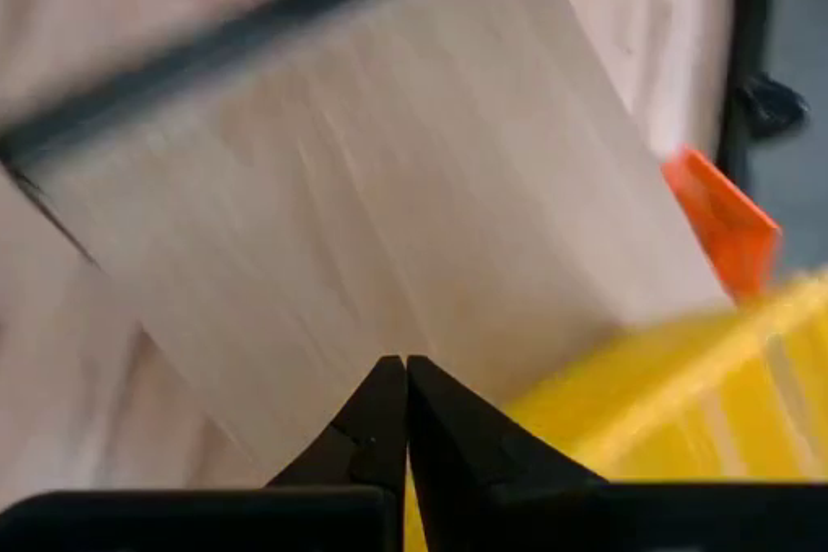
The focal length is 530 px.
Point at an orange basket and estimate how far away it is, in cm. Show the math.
Position in the image: (737, 232)
Opposite edges: (694, 150), (764, 281)
Apparent size = sqrt((764 - 694)**2 + (281 - 150)**2) = 149 px
Physical size ~ 11.5 cm
Depth = focal length * physical size / apparent size = 530 * 11.5 / 149 = 40.9 cm
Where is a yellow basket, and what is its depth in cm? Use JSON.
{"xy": [719, 398], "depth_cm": 18.0}
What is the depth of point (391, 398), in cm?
8.3
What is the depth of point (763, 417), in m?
0.17
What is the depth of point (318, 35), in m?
0.17
